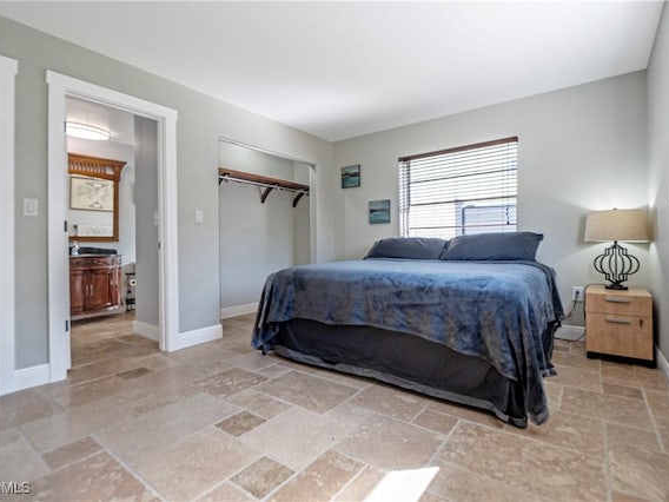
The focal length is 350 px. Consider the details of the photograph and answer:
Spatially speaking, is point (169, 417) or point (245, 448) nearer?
point (245, 448)

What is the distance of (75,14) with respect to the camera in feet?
7.48

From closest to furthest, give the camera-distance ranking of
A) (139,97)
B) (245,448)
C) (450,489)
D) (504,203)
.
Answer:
(450,489) < (245,448) < (139,97) < (504,203)

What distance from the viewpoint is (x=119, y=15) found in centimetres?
231

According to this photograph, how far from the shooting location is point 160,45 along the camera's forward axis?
2654mm

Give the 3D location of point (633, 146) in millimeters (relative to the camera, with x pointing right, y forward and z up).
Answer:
(2665, 3232, 932)

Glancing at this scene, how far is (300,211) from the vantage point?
585cm

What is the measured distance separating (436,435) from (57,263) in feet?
8.93

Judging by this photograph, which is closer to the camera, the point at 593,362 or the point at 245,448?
the point at 245,448

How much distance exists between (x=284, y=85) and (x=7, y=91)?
2.07m

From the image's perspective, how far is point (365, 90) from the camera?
11.6ft

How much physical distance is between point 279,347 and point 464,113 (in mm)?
3313

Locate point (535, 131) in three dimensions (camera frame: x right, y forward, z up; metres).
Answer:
(2.07, 3.70, 1.23)

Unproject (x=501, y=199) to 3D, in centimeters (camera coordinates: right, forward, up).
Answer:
(183, 395, 56)

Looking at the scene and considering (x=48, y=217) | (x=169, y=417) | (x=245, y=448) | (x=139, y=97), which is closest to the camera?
(x=245, y=448)

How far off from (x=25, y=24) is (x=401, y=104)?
3230 millimetres

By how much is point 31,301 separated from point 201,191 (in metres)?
1.64

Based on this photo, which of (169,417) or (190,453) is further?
(169,417)

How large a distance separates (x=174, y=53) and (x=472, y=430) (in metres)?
3.29

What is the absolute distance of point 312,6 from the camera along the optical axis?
2259 mm

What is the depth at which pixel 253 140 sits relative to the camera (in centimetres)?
401

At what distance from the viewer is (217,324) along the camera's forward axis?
142 inches

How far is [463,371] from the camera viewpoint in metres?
2.04
